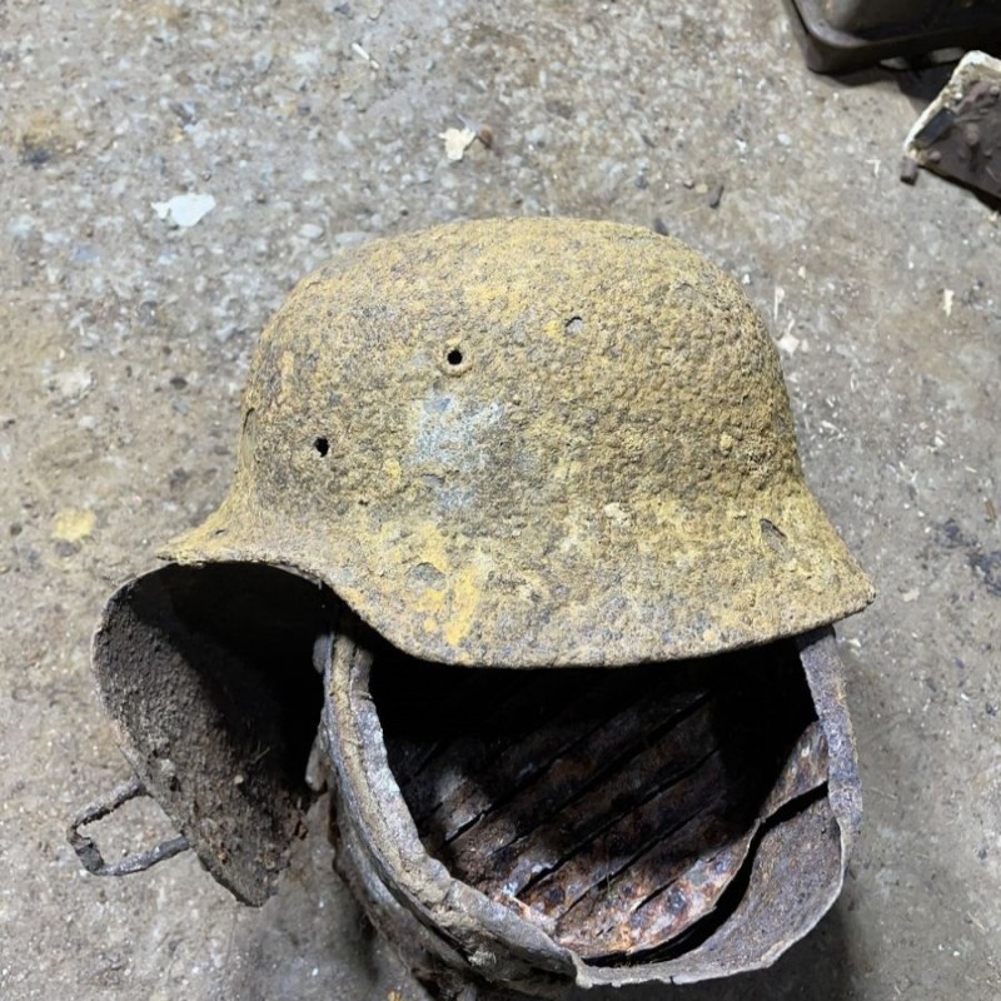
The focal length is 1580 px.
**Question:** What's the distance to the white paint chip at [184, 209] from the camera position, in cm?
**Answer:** 86.7 centimetres

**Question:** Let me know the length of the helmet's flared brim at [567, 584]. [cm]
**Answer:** 26.2 centimetres

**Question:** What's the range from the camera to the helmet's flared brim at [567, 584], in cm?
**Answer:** 57.6 centimetres

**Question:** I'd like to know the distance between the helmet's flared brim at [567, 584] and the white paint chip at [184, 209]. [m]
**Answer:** 0.400 metres

